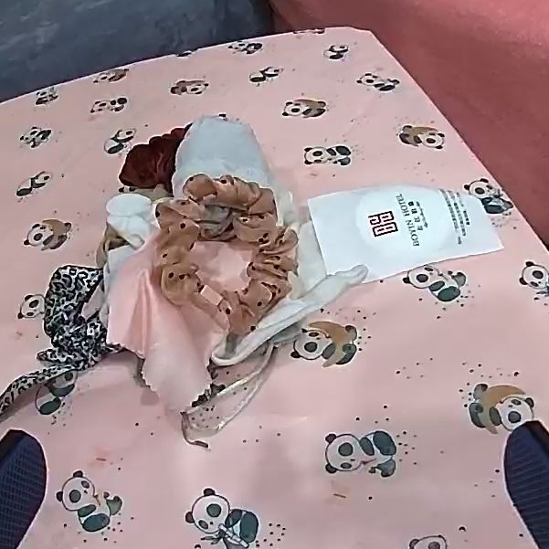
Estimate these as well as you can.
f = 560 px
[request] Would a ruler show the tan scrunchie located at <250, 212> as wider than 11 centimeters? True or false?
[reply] false
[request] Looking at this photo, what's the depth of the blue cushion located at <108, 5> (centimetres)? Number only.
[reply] 71.6
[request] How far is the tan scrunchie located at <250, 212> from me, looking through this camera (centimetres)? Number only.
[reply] 27.2
